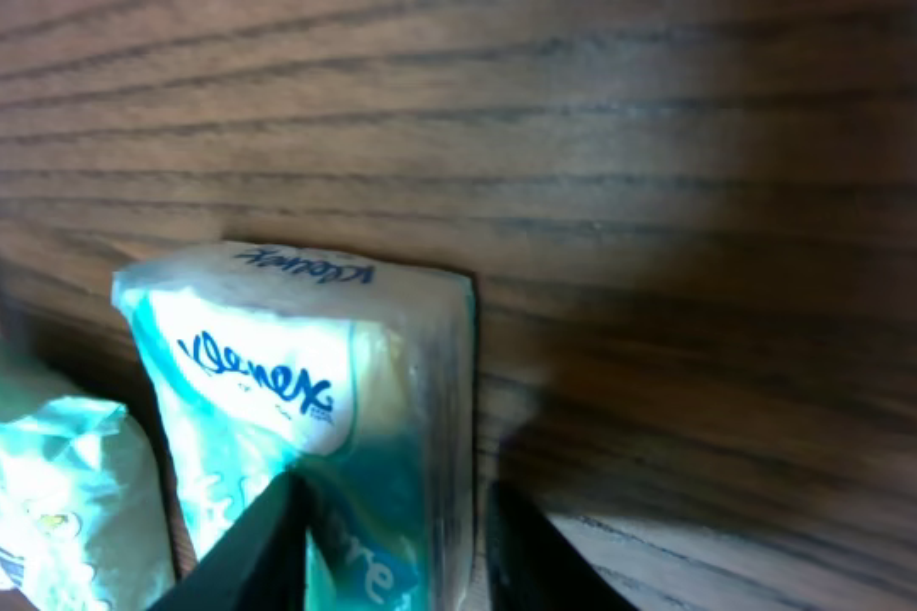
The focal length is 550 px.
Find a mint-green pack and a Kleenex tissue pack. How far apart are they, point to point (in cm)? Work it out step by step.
Mint-green pack: pixel (46, 447), depth ~ 10.9 cm
Kleenex tissue pack: pixel (306, 345), depth ~ 7.5 cm
Offset across the image ~ 6.3 cm
Depth offset = 10.9 - 7.5 = 3.4 cm
Total distance = sqrt(offset across the image**2 + depth offset**2) = sqrt(6.3**2 + 3.4**2) = 7.2 cm
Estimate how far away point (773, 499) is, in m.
0.077
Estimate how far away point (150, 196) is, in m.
0.110
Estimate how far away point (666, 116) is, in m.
0.065
